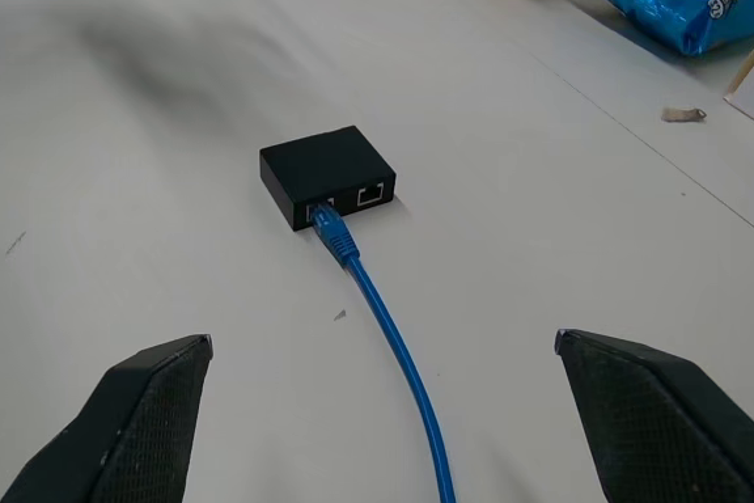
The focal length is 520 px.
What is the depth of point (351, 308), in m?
0.217
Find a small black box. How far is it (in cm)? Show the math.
Location: (333, 168)
Endpoints: (271, 192), (381, 158)
Span in the image = √((381 - 271)² + (192 - 158)²) = 115 px
Actual span ≈ 5.6 cm
Depth = focal length · actual span / span in the image = 520 · 5.6 / 115 = 25.3 cm
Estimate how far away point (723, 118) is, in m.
0.320
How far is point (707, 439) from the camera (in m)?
0.062
